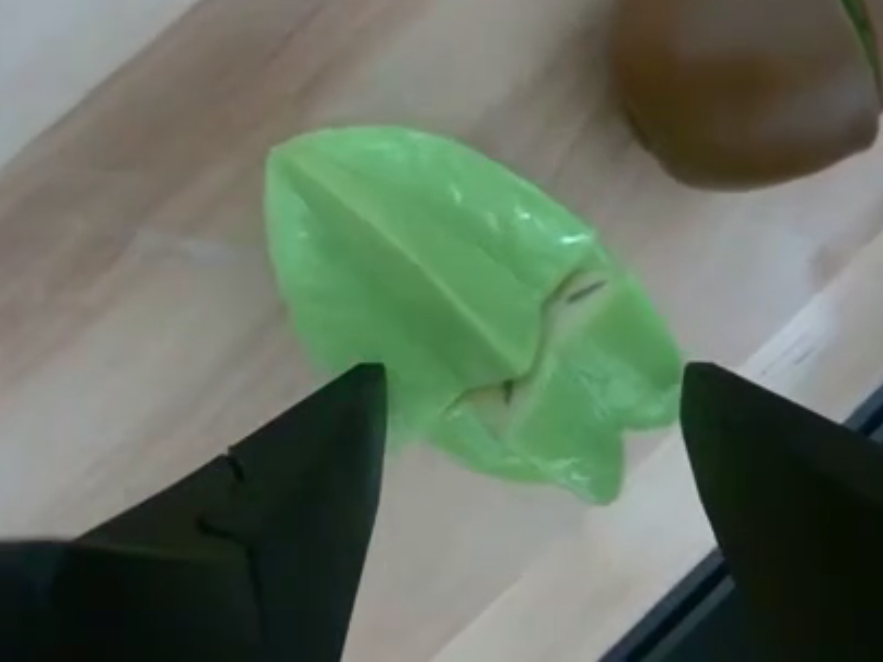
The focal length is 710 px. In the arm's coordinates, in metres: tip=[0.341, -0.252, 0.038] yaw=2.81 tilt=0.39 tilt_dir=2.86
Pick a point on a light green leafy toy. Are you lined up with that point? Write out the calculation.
Light green leafy toy: pixel (469, 307)
Where the gripper would land: (527, 387)
Error right in the image ≈ -0.008 m
Error up in the image ≈ 0.013 m
Image right, in the arm's axes = (cos(yaw), sin(yaw)) = (cos(2.81), sin(2.81)) = (-0.946, 0.326)
Image up, in the arm's axes = (-sin(yaw), cos(yaw)) = (-0.326, -0.946)
Move = error right × image right + error up × image up = -0.008 × (-0.946, 0.326) + 0.013 × (-0.326, -0.946) = (0.003, -0.015) m
Target = tip + move = (0.341, -0.252) + (0.003, -0.015) = (0.344, -0.267) m
Distance to move = √(0.003² + (-0.015)²) = 0.015 m
Lined up (within 0.02 m)? 0.015 < 0.02, so yes
